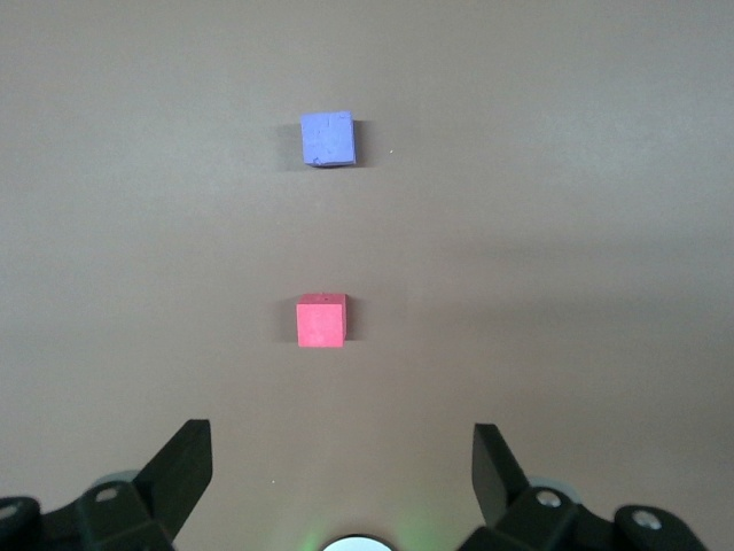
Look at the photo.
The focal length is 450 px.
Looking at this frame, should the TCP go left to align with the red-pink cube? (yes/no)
Yes.
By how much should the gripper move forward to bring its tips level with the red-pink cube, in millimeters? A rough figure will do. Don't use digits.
Four hundred twenty-one millimetres.
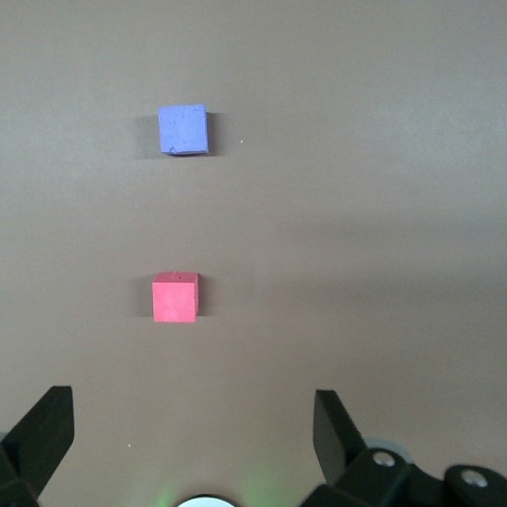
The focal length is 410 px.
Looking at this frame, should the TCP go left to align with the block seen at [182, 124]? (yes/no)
Yes.
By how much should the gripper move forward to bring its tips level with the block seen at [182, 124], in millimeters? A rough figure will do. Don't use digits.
Three hundred ninety-three millimetres.
